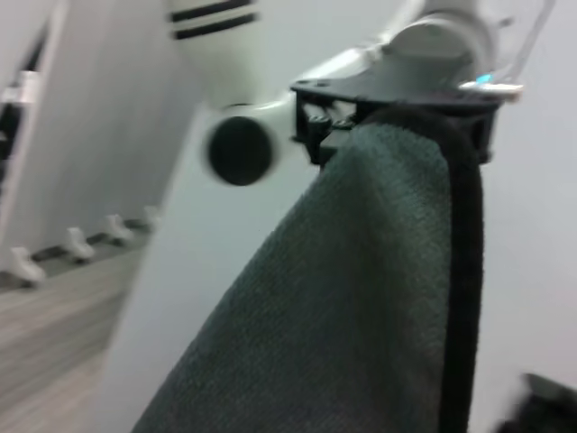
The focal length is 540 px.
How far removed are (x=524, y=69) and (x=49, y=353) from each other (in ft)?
4.809

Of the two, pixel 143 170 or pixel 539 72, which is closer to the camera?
pixel 539 72

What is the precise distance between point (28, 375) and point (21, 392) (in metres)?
0.066

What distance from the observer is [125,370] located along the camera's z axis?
0.945m

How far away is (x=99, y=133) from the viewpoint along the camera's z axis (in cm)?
185.2

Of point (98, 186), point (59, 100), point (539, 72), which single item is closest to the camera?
point (539, 72)

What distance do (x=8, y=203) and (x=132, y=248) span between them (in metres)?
0.729

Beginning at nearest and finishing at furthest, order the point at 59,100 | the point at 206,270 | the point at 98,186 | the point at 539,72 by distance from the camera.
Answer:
the point at 539,72
the point at 206,270
the point at 59,100
the point at 98,186

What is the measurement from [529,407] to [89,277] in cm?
179.9

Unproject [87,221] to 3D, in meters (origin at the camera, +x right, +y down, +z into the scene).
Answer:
(-0.775, 0.013, 2.053)

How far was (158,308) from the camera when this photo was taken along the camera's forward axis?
2.960 feet

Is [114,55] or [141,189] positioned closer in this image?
[114,55]

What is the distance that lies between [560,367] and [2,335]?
1.470m

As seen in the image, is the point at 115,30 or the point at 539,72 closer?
the point at 539,72

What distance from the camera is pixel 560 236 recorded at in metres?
0.711

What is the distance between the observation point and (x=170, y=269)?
0.882 m

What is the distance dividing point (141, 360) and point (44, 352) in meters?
0.820

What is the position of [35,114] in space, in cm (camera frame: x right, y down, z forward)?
(-74.3, -29.8, 158.3)

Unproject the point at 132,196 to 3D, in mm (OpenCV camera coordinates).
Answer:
(-655, -88, 2221)

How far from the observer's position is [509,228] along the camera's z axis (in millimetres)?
726

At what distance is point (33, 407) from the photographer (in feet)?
4.600

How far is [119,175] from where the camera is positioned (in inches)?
81.63

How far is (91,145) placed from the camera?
185.6 cm
